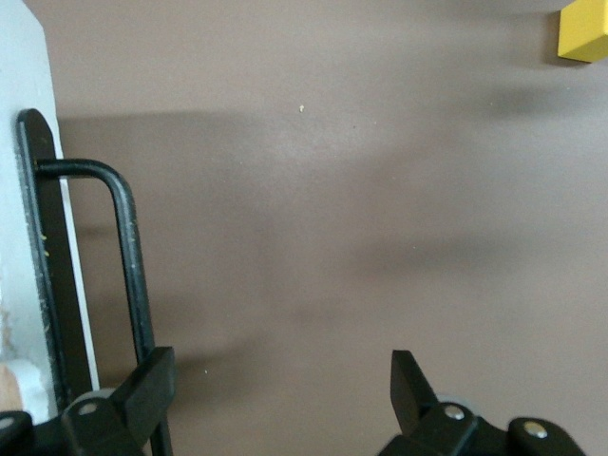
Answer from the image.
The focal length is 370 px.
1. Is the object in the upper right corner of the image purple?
No, the object in the upper right corner is yellow.
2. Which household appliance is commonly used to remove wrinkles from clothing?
An iron
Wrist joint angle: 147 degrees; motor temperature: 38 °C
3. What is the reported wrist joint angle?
147 degrees
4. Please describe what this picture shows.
The picture shows a black handle mounted on a pale panel at the left, a yellow object at the upper right, and black gripper parts along the bottom, all against a plain grey-brown surface.
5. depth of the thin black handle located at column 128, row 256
14.1 cm
